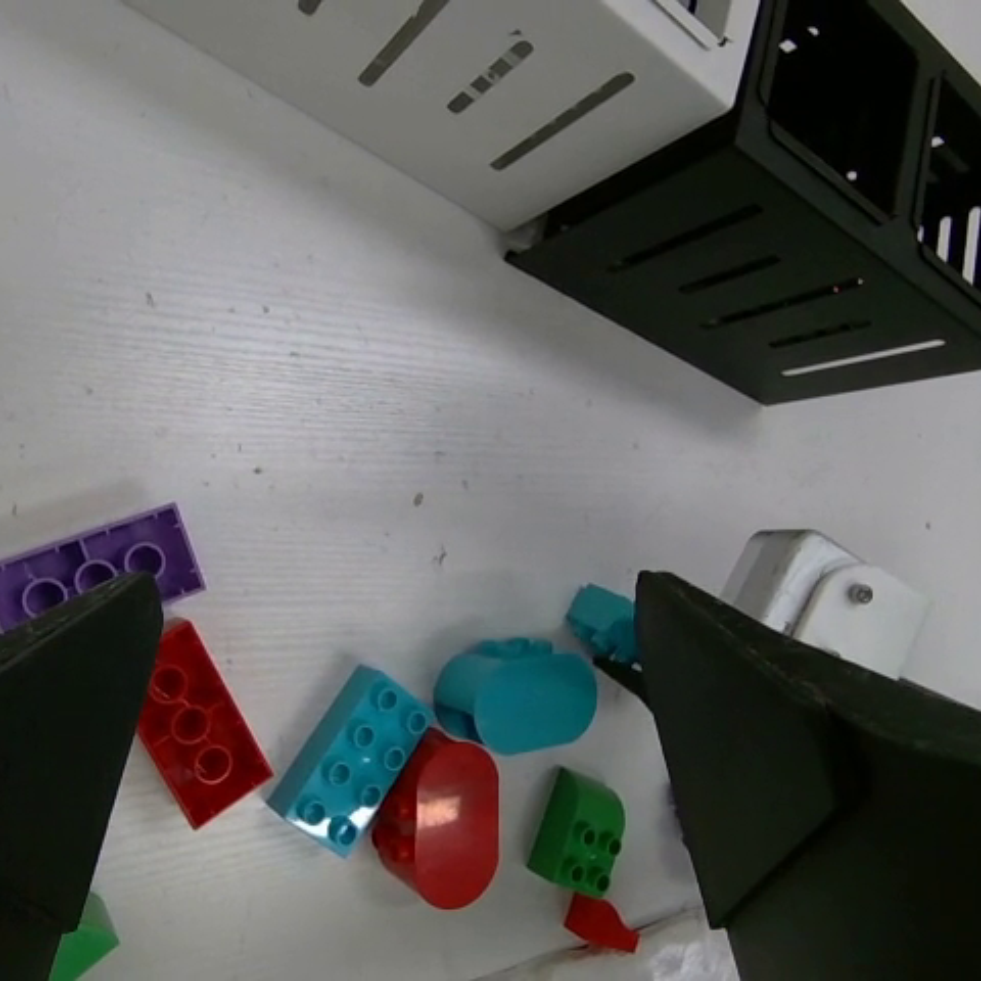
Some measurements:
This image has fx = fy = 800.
<question>If tape were laid horizontally from the left edge of the picture, which would it reach only using more tape, the red lego at (197, 736) or the purple block at (29, 583)?</question>
<answer>The red lego</answer>
<question>Does a rightward nudge carry the purple block at (29, 583) away from the centre or toward the centre of the image?</question>
<answer>Toward the centre</answer>
<question>If the robot must leave behind whichever item appears nearer the top of the photo, which of the red lego at (197, 736) or the purple block at (29, 583) does it take?</question>
<answer>The red lego</answer>
<question>Once the photo is flipped left to right, which side of the frame holds the red lego at (197, 736), right or left?</question>
<answer>Right</answer>
